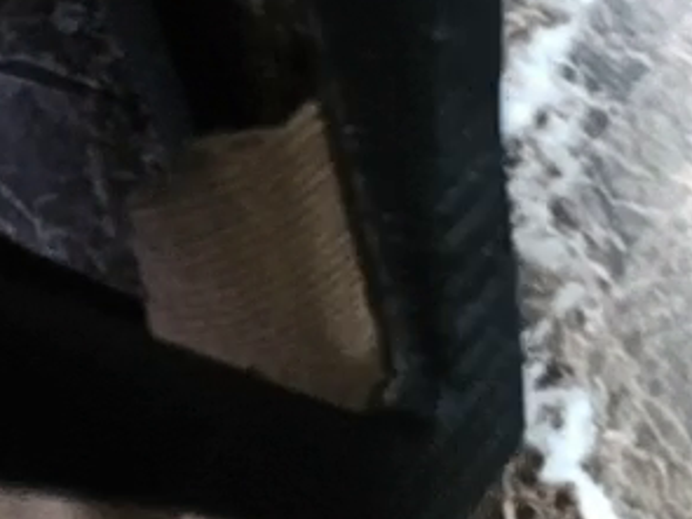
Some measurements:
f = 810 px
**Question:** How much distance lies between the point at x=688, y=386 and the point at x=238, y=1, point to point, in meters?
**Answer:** 0.075 meters.

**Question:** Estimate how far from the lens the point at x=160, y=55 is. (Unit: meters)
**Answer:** 0.086 meters.

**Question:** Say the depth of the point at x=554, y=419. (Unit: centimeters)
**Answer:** 9.8 centimeters.

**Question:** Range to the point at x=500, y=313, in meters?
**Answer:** 0.065 meters.

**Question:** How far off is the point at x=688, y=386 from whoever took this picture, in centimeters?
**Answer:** 9.4 centimeters.

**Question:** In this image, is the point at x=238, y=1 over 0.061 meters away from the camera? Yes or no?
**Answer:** Yes.

